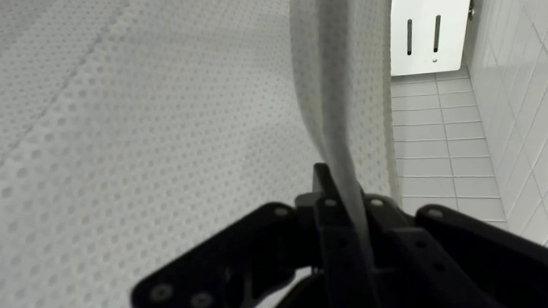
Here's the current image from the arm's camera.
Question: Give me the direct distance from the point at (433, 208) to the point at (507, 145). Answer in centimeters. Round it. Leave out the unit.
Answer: 101

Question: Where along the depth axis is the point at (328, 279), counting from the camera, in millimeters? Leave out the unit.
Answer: 82

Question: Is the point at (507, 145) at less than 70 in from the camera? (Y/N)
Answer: Y

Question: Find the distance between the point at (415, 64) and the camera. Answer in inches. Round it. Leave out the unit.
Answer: 54

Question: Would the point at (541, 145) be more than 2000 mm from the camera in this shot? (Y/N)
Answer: N

